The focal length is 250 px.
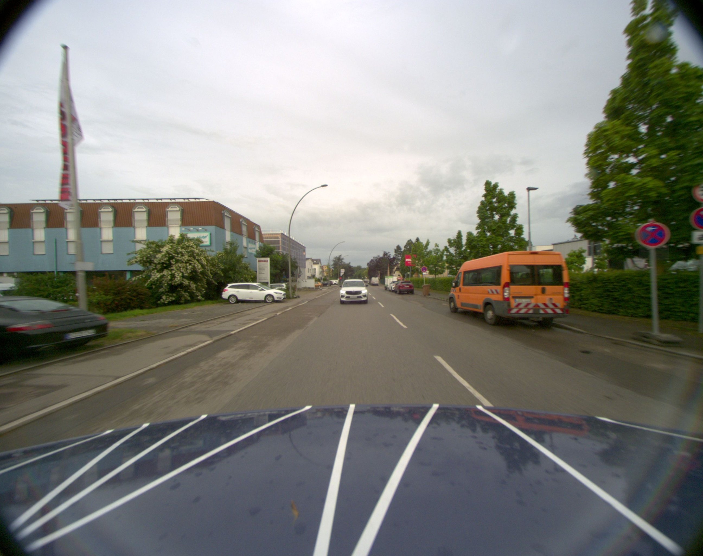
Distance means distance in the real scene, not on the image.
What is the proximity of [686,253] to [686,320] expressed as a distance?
2.24 meters

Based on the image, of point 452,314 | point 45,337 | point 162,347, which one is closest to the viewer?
point 45,337

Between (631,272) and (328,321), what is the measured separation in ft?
43.8

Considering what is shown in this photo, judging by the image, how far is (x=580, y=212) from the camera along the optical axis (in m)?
9.41

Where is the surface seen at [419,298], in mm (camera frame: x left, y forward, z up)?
(-6320, 23269, -1705)

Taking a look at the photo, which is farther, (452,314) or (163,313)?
(163,313)

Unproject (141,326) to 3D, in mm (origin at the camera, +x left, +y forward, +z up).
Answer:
(7980, 9308, -1716)

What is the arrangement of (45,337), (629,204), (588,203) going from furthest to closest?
(588,203)
(629,204)
(45,337)

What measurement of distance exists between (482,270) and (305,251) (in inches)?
2803

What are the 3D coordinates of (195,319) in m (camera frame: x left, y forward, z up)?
(6.77, 10.61, -1.66)

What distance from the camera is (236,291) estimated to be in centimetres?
1771

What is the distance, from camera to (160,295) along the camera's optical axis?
17166 millimetres

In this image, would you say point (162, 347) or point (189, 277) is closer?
point (162, 347)

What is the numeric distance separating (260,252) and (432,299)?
23524 millimetres

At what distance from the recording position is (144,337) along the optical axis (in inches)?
292

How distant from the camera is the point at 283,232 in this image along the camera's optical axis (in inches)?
2153

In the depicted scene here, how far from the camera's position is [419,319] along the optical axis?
1050 centimetres

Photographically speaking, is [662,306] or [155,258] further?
[155,258]

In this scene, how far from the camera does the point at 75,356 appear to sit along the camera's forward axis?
18.3 ft

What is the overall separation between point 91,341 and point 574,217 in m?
15.6

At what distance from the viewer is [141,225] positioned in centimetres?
2765

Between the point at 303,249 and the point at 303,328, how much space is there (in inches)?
2654

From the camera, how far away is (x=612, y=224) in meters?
9.28
